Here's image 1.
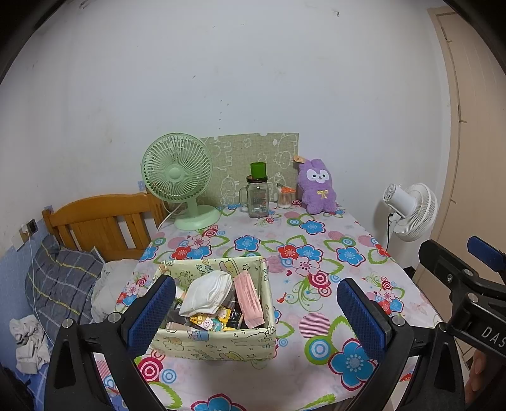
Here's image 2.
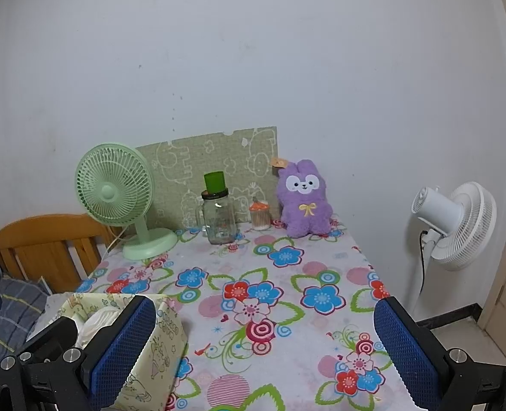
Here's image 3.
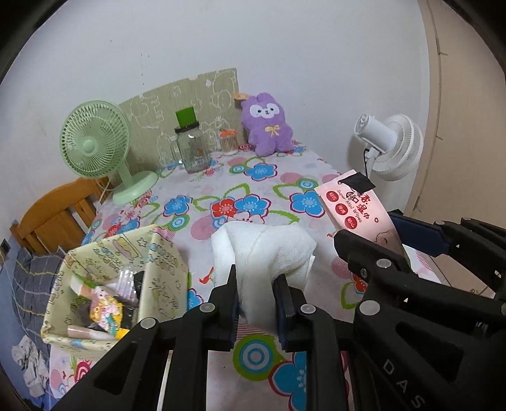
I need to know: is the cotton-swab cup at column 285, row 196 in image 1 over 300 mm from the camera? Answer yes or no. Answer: yes
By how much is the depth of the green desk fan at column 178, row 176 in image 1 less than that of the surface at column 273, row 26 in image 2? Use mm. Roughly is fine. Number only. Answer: 134
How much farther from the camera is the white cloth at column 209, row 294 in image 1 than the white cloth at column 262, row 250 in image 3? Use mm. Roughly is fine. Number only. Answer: 169
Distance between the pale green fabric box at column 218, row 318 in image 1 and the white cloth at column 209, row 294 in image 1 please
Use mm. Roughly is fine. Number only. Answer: 44
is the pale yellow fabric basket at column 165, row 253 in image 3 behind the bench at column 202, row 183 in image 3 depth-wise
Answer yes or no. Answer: no
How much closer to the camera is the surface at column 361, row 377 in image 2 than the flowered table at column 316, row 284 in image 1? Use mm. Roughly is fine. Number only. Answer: 123
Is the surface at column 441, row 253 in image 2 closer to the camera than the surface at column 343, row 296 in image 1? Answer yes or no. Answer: no
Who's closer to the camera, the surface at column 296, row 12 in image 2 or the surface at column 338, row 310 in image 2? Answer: surface at column 338, row 310 in image 2
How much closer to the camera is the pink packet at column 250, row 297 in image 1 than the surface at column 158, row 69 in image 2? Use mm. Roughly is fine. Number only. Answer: 391
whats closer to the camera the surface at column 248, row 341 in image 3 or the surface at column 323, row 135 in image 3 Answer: surface at column 248, row 341 in image 3
